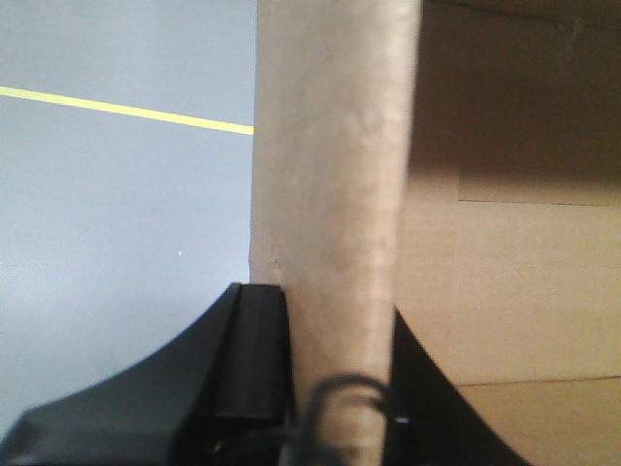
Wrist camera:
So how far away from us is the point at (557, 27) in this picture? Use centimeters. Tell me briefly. From where the picture was taken, the point at (557, 27) is about 35.7 centimeters away.
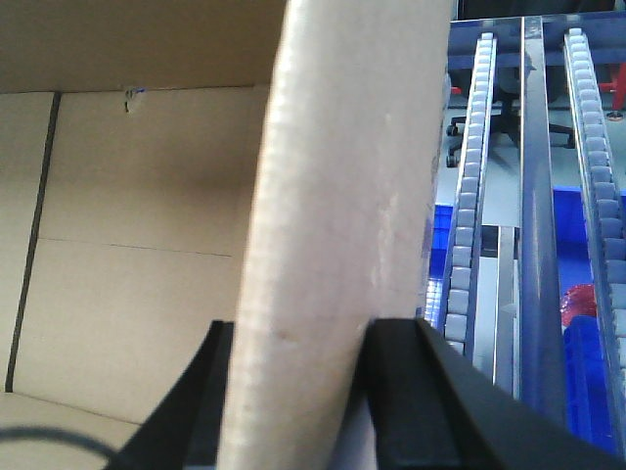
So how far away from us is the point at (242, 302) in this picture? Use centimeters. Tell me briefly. From where the picture was taken, the point at (242, 302) is about 7.1 centimeters away.
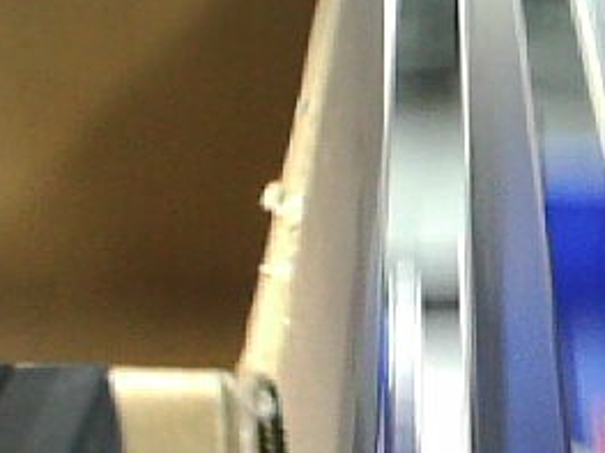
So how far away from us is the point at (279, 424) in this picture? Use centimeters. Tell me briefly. From where the picture was taken, the point at (279, 424) is about 18.1 centimeters away.
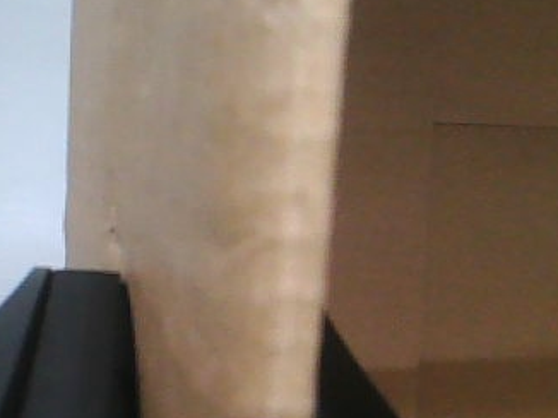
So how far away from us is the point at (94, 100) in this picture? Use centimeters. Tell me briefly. From where the picture was taken, the point at (94, 100) is about 16.5 centimeters away.
